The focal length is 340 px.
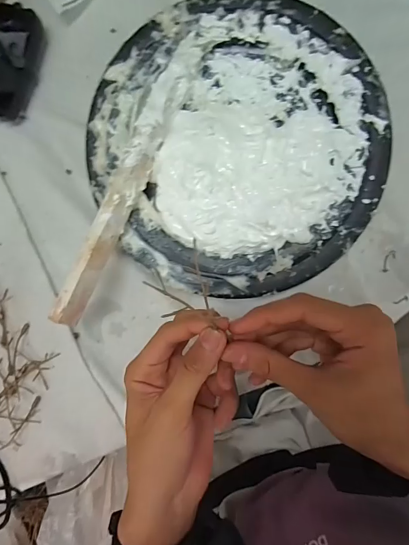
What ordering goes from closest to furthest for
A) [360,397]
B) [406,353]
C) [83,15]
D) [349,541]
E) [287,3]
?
[360,397] → [349,541] → [287,3] → [83,15] → [406,353]

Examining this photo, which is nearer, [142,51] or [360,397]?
[360,397]

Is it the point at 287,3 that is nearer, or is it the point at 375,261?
the point at 287,3

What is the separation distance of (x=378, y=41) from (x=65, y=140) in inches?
13.53

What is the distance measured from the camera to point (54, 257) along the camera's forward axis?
0.367 metres

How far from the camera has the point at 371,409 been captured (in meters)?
0.206

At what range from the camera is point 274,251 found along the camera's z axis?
30.6cm

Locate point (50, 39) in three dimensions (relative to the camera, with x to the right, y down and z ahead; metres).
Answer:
(-0.162, -0.245, 0.346)

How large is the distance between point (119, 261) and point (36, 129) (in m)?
0.171

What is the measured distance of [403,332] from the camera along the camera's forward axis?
1044 millimetres

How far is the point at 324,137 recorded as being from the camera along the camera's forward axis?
11.79 inches

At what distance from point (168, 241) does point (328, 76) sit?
0.673 ft

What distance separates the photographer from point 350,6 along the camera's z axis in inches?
13.15

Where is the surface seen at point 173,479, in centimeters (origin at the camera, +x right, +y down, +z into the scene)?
(-2.0, 13.5, 22.5)

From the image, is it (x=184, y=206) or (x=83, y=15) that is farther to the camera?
(x=83, y=15)

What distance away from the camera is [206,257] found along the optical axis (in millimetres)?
313

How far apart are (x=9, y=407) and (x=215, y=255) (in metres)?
0.291

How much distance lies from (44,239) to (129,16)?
0.819ft

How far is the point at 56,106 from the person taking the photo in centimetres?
36.0

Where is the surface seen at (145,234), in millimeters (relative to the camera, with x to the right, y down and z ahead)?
(-56, -36, 318)

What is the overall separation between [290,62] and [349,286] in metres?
0.221

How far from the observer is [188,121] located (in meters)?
0.305

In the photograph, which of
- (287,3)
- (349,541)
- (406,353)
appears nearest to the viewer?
(349,541)
